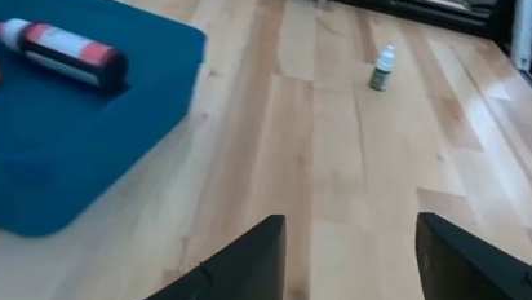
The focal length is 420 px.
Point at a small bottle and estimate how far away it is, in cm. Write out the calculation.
Location: (384, 66)
Edge pixels: (376, 89), (389, 46)
Size in the image = sqrt((389 - 376)^2 + (89 - 46)^2) = 45 px
Real size: about 4.9 cm
Depth = focal length * real size / size in the image = 420 * 4.9 / 45 = 45.7 cm
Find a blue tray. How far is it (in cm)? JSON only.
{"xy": [31, 158], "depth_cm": 19.4}
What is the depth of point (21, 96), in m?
0.318
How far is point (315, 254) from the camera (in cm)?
27.0
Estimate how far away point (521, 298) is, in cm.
6.3
